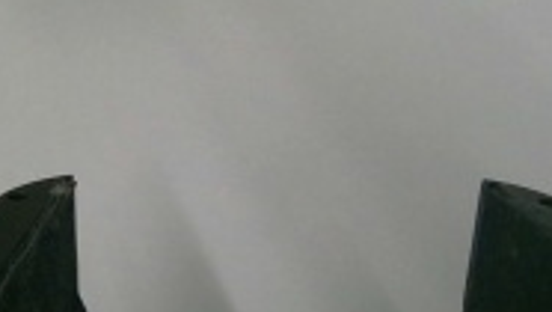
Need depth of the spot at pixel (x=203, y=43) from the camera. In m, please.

Approx. 0.173 m

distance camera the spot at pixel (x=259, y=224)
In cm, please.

Approx. 14.2 cm

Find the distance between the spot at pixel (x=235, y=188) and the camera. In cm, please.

Approx. 14.8 cm

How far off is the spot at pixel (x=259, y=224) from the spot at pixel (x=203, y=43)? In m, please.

Approx. 0.057 m

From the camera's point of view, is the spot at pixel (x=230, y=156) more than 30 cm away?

No

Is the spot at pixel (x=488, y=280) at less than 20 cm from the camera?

Yes

